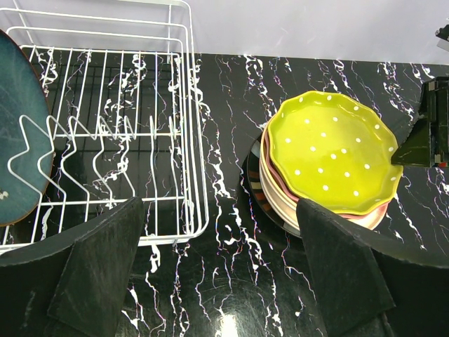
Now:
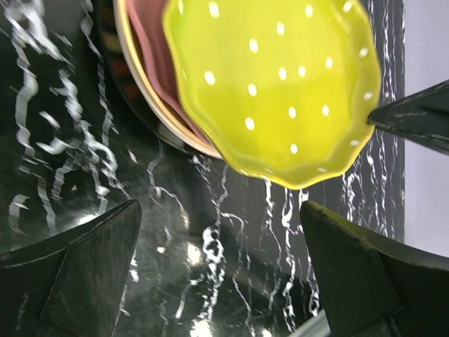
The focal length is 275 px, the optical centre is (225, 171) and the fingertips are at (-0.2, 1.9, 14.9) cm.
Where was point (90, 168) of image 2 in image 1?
[248, 254]
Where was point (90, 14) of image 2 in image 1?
[242, 176]
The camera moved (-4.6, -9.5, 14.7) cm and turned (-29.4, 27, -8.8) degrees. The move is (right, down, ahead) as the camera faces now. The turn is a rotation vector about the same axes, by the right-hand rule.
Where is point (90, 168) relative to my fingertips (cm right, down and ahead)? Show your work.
Match in image 1: (248, 254)
Lens distortion: small
Corrected for the turn = (248, 254) rotated by (29.4, -27, 8.8) degrees = (108, 100)
Disparity in y = 100 - 168 = -68 px
Pixels from centre = 100 - 171 = -71 px
Depth = (focal length * move down - pixels from centre * move ahead) / disparity = (275 * (-9.5) - (-71) * 14.7) / (-68) = (-2612.5 - (-1043.7)) / (-68) = -1568.8 / (-68) = 23.1 cm
Right of the camera ≈ -11.5 cm
Down from the camera ≈ -0.2 cm
From the fingertips = (right, down, depth) - fingertips = (-11.5, -0.2, 23.1) - (-0.2, 1.9, 14.9) = (-11.3, -2.1, 8.2) cm
Is that point where the fingertips would close? no
